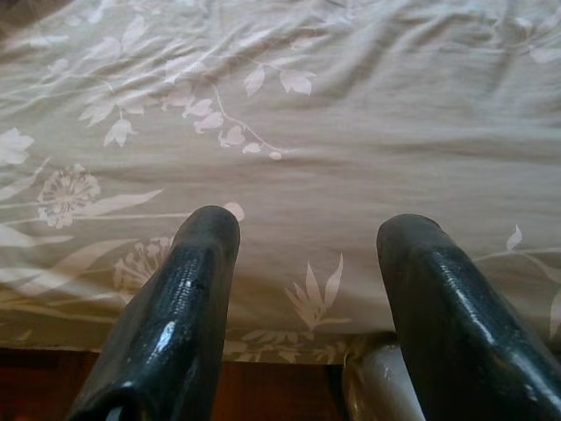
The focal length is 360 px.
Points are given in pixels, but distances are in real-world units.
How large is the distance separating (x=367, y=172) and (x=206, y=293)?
258 mm

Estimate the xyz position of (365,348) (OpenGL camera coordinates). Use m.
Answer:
(0.073, -0.118, -0.299)

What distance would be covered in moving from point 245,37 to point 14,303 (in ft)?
1.098

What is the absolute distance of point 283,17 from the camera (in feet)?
1.252

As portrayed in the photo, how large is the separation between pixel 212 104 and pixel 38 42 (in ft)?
0.719

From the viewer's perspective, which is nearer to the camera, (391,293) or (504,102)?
(391,293)

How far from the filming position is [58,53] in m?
0.376

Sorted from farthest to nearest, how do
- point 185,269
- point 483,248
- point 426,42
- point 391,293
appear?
1. point 426,42
2. point 483,248
3. point 391,293
4. point 185,269

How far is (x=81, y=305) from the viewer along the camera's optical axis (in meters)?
0.301

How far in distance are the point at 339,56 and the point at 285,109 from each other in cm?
8.5

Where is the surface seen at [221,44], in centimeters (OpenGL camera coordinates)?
(-6.2, 17.6, -37.1)

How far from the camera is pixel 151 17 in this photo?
394mm

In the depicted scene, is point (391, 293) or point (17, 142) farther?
point (17, 142)

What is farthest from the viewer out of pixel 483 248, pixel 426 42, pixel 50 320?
pixel 426 42

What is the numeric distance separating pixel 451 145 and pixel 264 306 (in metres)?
0.214

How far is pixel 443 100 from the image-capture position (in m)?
0.327

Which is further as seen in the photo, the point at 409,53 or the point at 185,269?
the point at 409,53

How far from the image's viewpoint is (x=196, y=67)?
1.180ft

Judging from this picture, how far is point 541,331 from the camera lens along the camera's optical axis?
27.1cm

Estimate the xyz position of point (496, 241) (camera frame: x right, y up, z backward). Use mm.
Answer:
(171, -25, -273)

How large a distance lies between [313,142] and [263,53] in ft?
0.392

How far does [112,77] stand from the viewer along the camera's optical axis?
0.360 metres

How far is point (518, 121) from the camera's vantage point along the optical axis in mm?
312
